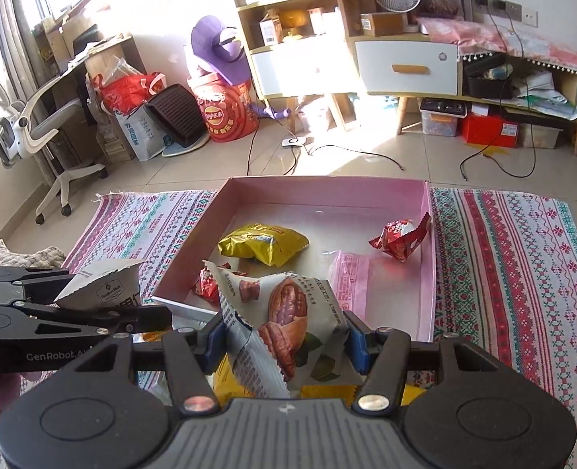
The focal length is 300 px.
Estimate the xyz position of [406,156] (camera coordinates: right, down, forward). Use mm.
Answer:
(424, -284, 985)

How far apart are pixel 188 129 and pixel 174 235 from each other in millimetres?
1140

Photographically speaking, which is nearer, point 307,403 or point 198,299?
point 307,403

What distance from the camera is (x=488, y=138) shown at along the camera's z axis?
0.921 m

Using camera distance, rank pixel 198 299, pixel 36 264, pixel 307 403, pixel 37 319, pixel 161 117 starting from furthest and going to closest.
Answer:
pixel 161 117
pixel 36 264
pixel 198 299
pixel 37 319
pixel 307 403

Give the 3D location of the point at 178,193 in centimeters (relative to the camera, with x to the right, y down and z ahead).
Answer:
(-18.5, -7.1, 47.6)

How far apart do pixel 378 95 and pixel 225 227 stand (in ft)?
2.931

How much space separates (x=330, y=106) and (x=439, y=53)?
493 millimetres

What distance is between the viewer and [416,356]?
3.26 inches

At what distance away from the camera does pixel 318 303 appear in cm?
11.4

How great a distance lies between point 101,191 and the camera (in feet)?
4.515

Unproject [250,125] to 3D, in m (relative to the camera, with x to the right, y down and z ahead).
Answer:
(-0.180, -0.515, 1.329)

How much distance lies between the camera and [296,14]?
0.936 m

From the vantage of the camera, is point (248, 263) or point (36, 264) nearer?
point (248, 263)

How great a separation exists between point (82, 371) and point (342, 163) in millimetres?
1041

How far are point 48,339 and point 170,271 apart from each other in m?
0.196

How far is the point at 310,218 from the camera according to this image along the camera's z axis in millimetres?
362

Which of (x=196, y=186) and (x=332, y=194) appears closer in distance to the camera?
(x=332, y=194)

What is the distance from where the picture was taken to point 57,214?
1.350 m

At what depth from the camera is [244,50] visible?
1040mm

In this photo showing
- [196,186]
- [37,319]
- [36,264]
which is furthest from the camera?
[196,186]

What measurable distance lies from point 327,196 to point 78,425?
0.346 metres

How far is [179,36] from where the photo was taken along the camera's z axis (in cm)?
121.5
